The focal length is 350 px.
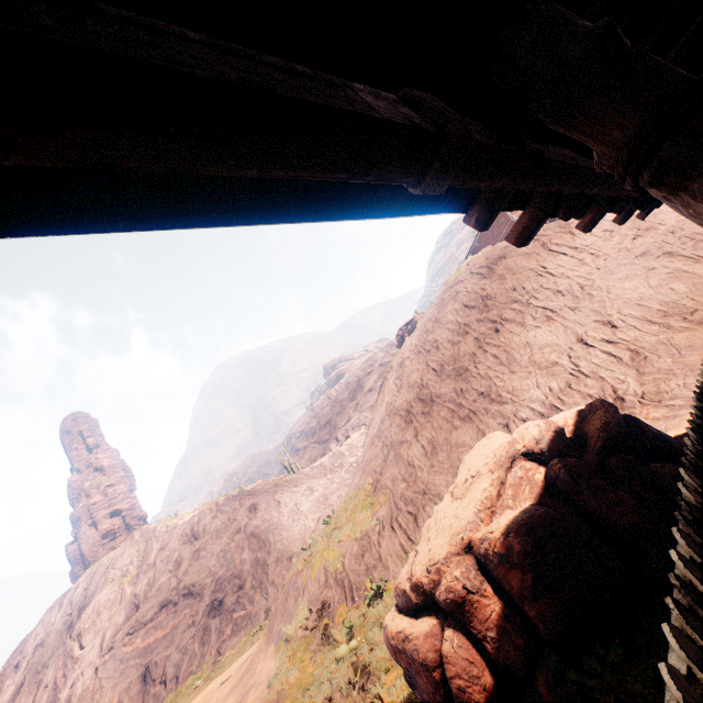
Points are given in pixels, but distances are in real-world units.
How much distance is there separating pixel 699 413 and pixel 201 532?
31.6 m

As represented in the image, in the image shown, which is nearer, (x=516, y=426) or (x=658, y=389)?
(x=658, y=389)

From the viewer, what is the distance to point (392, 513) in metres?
12.3

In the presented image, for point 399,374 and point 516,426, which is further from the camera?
point 399,374

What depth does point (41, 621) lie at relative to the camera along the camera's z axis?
37.4 metres

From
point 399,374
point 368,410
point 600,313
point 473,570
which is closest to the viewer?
point 473,570

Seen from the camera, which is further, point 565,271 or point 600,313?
point 565,271

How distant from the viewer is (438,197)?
185cm

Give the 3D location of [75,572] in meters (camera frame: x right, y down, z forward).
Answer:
(-40.75, 32.65, 51.84)

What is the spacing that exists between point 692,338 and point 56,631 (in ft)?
175

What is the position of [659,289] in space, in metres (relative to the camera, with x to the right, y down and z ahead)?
(8.92, -1.80, 10.17)

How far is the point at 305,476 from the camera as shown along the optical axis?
124ft

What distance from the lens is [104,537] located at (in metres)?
52.9

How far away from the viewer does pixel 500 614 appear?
389cm

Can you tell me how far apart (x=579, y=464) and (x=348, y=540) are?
33.5 ft

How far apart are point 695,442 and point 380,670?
20.8 ft

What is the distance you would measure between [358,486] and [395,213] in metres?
17.1

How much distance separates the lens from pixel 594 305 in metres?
11.1

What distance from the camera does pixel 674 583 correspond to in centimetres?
243

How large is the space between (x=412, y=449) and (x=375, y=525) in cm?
314

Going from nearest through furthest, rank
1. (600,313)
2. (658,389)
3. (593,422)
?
(593,422)
(658,389)
(600,313)

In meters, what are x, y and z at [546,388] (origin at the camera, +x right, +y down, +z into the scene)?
(6.00, 1.13, 10.82)

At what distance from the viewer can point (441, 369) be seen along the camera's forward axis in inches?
605
